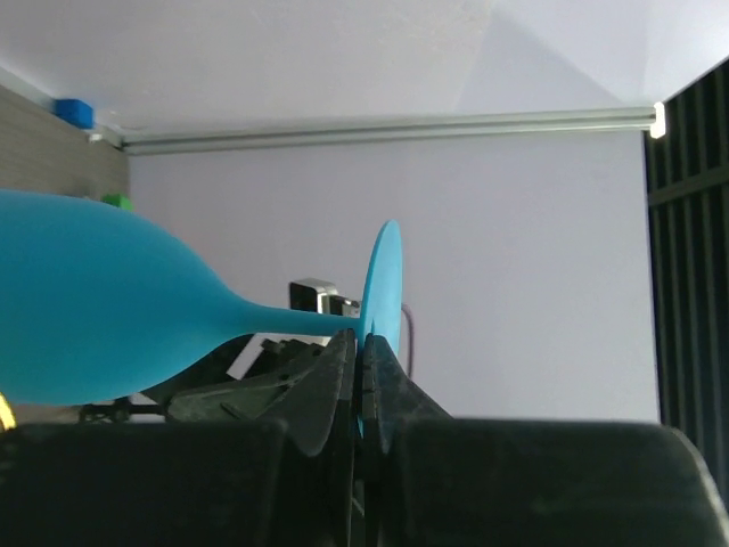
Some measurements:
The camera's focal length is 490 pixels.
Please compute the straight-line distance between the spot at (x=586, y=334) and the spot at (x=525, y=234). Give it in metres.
0.207
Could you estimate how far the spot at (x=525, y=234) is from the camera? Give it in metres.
0.879
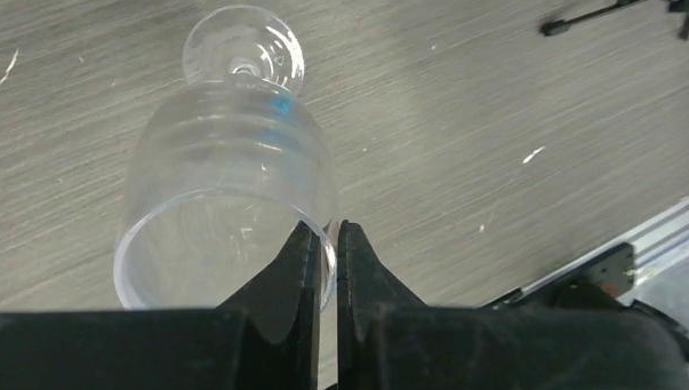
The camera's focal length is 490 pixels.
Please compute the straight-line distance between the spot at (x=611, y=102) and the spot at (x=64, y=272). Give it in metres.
0.531
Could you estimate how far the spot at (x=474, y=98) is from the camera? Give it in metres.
0.445
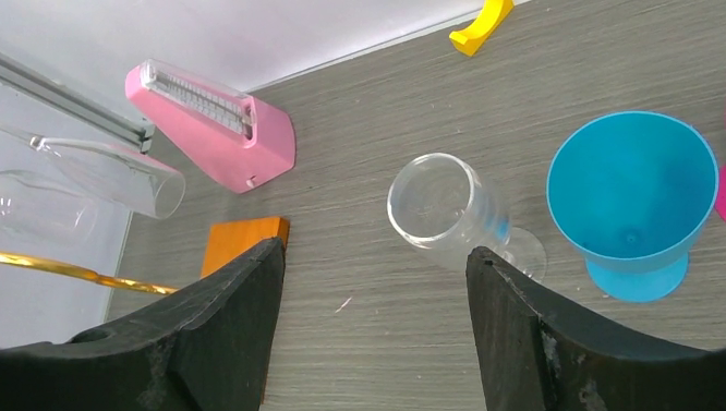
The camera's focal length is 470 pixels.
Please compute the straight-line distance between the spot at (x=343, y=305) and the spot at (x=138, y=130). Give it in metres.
0.590
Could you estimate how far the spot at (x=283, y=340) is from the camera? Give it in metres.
0.529
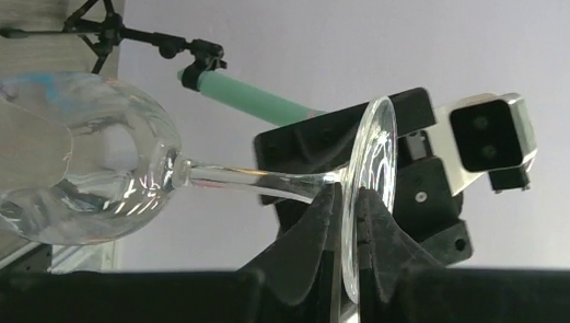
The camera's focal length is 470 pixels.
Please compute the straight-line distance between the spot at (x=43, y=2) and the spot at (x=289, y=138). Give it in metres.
0.484
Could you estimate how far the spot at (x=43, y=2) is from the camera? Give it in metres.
0.596
